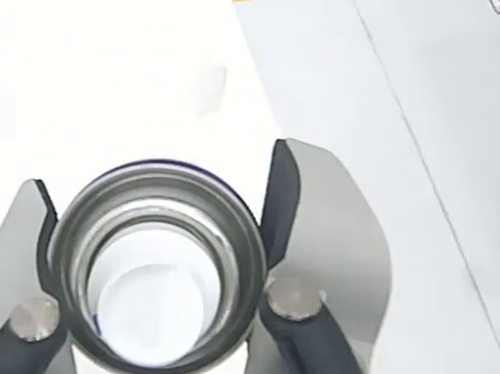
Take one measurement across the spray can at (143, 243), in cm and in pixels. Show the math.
True size ≈ 3.9 cm
Endpoints: (104, 174), (214, 365)
Size in pixels = √((214 − 104)² + (365 − 174)²) = 220 px
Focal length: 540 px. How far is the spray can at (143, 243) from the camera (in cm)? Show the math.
Distance from the camera = focal length × true size ÷ size in pixels = 540 × 3.9 ÷ 220 = 9.6 cm
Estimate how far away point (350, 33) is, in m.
1.07
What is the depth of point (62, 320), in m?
0.09
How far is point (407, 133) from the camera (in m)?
1.01
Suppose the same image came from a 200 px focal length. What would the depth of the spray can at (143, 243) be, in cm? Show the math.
Distance from the camera = focal length × true size ÷ size in pixels = 200 × 3.9 ÷ 220 = 3.5 cm
